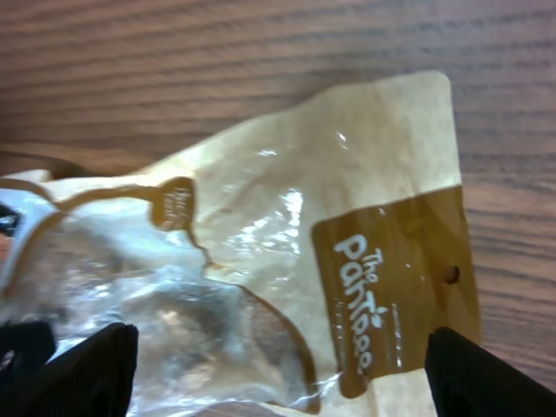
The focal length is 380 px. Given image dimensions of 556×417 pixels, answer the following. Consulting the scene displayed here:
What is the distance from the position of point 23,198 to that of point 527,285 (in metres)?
0.21

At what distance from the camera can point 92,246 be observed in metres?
0.16

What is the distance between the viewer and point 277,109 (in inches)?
5.98

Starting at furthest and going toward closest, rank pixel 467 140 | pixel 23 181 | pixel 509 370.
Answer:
1. pixel 23 181
2. pixel 467 140
3. pixel 509 370

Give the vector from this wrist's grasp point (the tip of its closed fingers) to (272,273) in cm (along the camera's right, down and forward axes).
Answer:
(-0.3, -0.8, 5.9)

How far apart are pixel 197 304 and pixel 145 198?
0.159ft

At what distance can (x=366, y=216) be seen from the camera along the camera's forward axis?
0.15m

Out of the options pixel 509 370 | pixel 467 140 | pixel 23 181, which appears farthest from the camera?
pixel 23 181

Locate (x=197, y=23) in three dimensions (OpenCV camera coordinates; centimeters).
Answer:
(-3.2, -7.5, 15.1)

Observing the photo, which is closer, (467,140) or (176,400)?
(467,140)

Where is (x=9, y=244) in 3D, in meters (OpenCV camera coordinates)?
(-0.111, 0.015, 0.156)

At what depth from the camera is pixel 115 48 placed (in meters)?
0.16

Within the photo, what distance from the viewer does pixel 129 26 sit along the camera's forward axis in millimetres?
157

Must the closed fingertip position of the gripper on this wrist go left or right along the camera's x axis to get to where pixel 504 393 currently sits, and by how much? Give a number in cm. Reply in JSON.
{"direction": "right", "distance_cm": 3.7}

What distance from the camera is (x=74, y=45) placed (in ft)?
0.54

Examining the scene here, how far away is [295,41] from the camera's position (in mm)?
145

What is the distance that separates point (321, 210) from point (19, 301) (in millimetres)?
134

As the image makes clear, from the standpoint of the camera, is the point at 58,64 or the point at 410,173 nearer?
the point at 410,173

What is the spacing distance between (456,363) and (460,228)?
80 mm

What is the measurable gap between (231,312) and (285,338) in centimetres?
2.5

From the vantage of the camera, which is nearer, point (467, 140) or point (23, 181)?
point (467, 140)

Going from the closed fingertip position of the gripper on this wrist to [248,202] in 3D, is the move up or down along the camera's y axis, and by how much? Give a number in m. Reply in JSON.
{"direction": "up", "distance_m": 0.037}

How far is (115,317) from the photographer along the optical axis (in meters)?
0.16

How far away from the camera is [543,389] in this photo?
0.06m

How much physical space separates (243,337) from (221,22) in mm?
129

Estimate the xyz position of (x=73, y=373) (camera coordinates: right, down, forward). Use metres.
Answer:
(-0.038, 0.030, 0.069)

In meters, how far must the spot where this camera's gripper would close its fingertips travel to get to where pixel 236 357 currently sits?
0.07
